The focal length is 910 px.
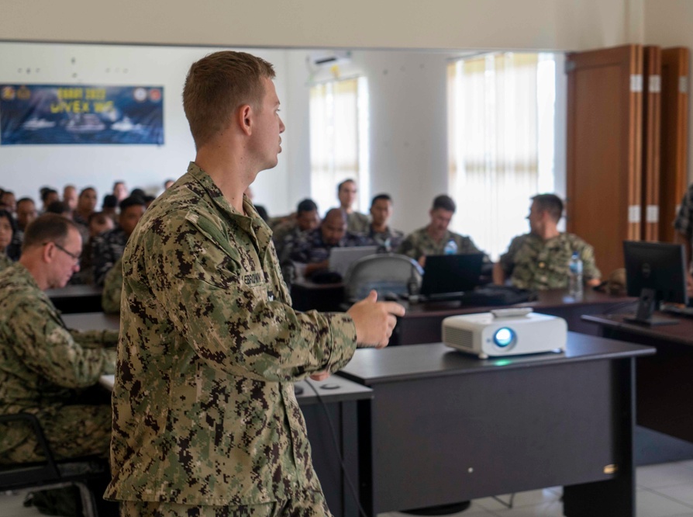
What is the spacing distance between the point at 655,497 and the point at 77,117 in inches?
418

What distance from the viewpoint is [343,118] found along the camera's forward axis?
1208 cm

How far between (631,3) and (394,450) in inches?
194

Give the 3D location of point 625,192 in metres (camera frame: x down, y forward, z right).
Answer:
(-0.46, 6.37, 1.96)

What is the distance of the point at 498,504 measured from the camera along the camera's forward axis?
3904mm

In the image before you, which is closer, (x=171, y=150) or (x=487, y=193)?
(x=487, y=193)

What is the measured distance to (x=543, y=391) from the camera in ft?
10.6

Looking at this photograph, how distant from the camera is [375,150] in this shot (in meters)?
11.0

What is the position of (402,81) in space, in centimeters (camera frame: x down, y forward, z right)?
(-201, 1033, 64)

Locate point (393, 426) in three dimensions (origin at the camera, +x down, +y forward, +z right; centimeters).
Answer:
(55, 300, 15)

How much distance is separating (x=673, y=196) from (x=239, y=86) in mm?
5520

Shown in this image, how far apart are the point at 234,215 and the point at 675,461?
3.57 metres

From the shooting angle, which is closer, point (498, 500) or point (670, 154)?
point (498, 500)

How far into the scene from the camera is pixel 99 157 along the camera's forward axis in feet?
42.5

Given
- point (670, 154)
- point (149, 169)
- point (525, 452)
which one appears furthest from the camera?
point (149, 169)

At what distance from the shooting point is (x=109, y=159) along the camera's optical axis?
13.0 meters

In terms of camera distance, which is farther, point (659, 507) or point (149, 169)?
point (149, 169)

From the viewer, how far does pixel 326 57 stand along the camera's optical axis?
12.4 m

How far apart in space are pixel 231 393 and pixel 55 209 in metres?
6.30

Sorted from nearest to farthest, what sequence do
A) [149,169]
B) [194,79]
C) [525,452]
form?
[194,79] → [525,452] → [149,169]

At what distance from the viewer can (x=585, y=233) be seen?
6761 millimetres

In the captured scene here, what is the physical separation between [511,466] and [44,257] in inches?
70.5

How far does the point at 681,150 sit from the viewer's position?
6383mm
